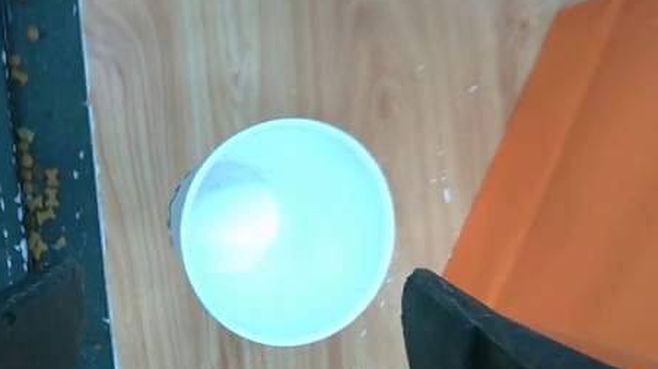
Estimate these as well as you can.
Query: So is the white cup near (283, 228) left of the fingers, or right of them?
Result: Right.
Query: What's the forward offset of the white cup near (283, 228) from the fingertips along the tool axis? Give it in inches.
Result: 5.2 in.
